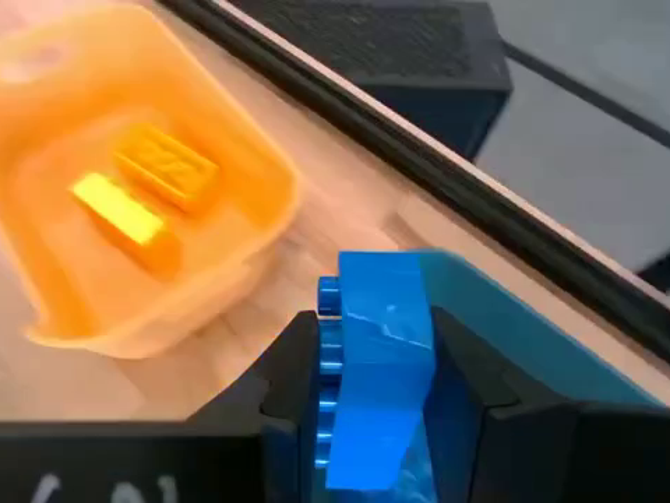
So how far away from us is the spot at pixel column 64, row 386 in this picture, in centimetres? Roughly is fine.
25 cm, roughly.

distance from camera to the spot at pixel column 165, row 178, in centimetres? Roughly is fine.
It's 29 cm away.

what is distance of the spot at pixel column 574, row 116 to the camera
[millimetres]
The camera is 1388 mm from the spot at pixel column 574, row 116.

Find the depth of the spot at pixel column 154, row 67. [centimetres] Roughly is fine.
It's 30 cm away.

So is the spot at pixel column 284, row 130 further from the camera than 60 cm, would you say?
No

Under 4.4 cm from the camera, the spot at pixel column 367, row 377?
No

